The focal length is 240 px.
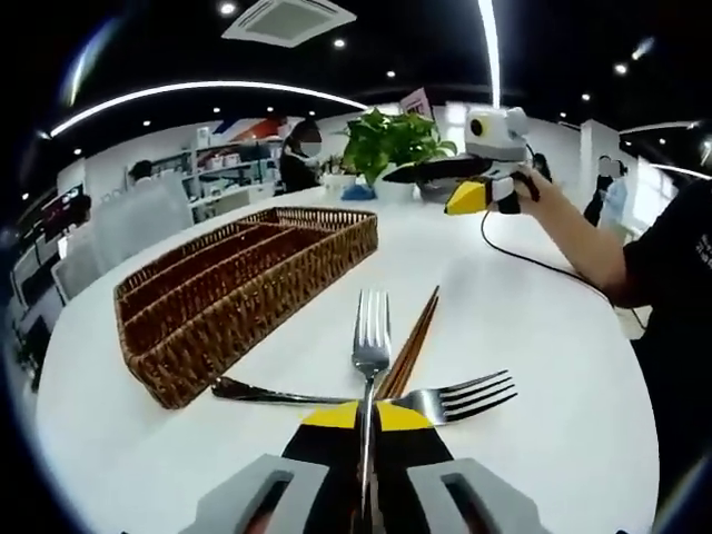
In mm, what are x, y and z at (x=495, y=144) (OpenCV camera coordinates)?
(146, -167, 204)

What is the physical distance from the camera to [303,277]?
0.218 metres

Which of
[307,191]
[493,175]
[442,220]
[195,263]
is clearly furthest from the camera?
[307,191]

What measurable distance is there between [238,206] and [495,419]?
10.320 ft

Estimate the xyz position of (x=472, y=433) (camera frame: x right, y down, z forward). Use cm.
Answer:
(6.0, 8.4, 10.8)

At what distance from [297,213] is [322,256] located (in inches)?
8.71

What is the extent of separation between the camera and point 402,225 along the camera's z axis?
46.4 cm

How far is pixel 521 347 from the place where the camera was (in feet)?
0.532

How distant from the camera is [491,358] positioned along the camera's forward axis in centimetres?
15.7

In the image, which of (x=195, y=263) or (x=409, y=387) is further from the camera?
(x=195, y=263)

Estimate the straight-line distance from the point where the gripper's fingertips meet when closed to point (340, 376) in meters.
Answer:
0.034

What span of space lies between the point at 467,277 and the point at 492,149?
0.162 m

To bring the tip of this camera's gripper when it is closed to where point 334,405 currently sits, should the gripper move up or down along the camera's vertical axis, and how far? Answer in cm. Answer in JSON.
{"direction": "down", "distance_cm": 2.2}

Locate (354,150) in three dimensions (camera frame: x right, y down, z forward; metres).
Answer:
(-0.043, -0.409, 0.611)

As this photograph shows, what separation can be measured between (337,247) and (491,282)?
186 mm

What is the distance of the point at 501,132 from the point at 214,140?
5.250m

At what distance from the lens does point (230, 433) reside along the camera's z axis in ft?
0.350

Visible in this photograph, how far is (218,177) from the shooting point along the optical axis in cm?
351.2

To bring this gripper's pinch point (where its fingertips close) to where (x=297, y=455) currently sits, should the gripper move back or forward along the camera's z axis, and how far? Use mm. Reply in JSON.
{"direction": "back", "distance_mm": 68}

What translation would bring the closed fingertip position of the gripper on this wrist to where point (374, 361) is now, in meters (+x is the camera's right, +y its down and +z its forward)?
(0.006, -0.007, 0.011)

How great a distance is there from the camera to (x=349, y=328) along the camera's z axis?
0.196 m

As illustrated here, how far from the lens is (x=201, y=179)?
3287mm

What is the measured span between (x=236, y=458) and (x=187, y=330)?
0.086 meters

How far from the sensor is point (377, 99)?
12.940 feet

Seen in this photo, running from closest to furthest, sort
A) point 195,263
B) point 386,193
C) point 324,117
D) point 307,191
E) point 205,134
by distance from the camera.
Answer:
point 195,263
point 386,193
point 307,191
point 205,134
point 324,117

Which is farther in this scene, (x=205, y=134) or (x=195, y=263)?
(x=205, y=134)

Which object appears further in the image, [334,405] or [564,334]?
[564,334]
